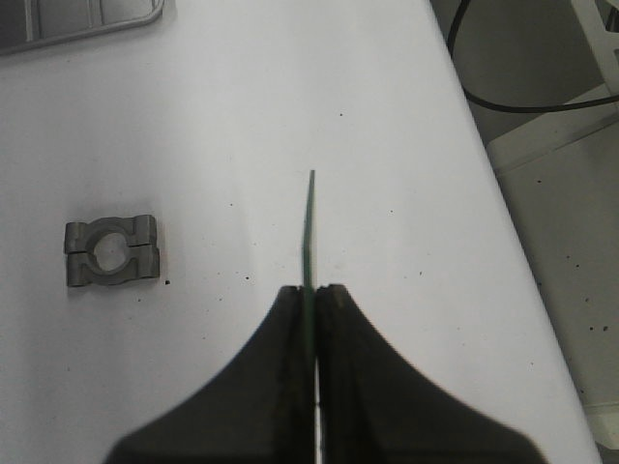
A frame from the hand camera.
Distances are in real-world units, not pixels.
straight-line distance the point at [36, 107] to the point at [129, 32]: 8 cm.
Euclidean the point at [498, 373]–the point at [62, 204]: 28 cm.
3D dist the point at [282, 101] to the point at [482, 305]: 18 cm.
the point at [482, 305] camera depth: 28 cm.
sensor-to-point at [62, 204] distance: 30 cm.
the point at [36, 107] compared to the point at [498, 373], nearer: The point at [498, 373].
